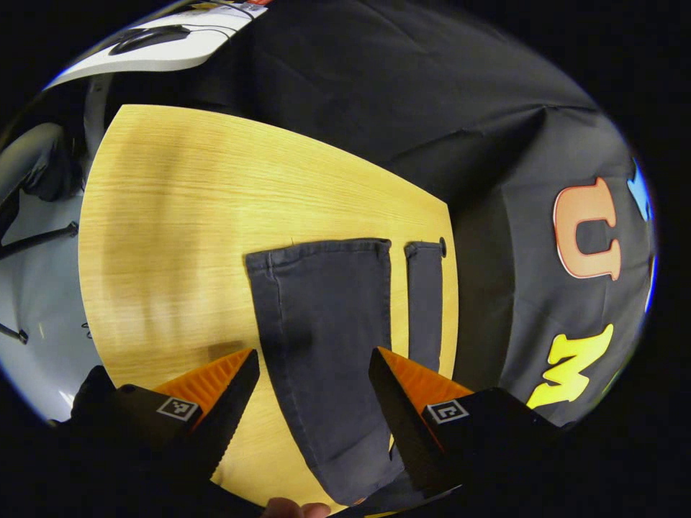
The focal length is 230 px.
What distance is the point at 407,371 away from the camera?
10.6 cm

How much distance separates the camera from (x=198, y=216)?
12.0cm

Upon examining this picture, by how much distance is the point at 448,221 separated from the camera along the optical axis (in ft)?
2.016

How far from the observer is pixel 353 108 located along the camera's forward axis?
56.3 cm

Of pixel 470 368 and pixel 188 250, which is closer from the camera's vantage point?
pixel 188 250

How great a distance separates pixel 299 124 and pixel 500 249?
2.593 ft

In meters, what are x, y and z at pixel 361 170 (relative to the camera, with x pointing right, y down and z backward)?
(0.022, -0.125, -0.267)

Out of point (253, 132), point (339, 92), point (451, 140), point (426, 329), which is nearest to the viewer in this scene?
point (253, 132)

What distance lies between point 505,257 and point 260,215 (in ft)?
2.359

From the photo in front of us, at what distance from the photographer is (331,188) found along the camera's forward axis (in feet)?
0.716

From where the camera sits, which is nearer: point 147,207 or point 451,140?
point 147,207

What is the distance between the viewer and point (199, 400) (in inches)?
2.52

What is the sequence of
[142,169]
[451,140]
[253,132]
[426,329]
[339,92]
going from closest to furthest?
[142,169]
[253,132]
[426,329]
[339,92]
[451,140]

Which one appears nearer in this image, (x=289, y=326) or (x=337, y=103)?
(x=289, y=326)

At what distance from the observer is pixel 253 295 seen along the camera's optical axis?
0.482 ft

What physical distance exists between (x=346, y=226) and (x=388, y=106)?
1.903 ft

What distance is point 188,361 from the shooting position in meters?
0.104

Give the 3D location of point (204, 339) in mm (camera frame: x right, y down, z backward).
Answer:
(-87, 57, -116)

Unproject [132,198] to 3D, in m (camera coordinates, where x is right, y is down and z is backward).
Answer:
(-0.120, -0.041, -0.085)

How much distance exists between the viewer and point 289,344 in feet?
0.549

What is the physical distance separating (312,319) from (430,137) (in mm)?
739

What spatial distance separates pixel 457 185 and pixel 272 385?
795 millimetres

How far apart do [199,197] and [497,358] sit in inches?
35.63
